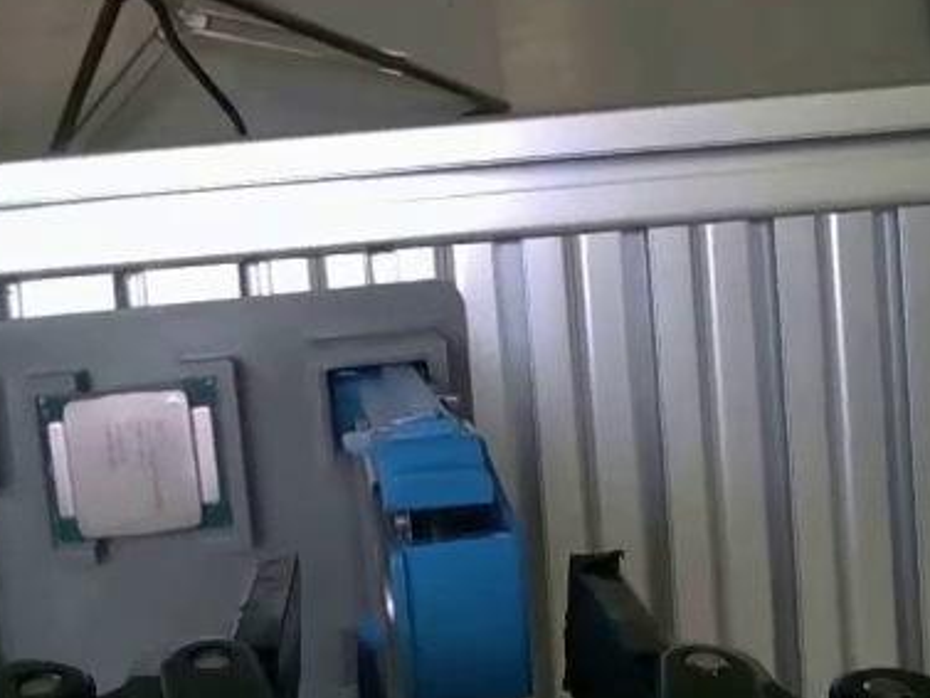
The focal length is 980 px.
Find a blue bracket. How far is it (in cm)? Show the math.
Position in the image: (452, 543)
Edge pixels: (385, 547), (512, 513)
Apparent size = √((512 − 385)² + (547 − 513)²) = 131 px
Physical size ≈ 2.1 cm
Distance = focal length × physical size ÷ apparent size = 980 × 2.1 ÷ 131 = 15.7 cm
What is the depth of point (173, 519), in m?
0.296
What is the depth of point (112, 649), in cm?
30.5
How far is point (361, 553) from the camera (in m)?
0.306
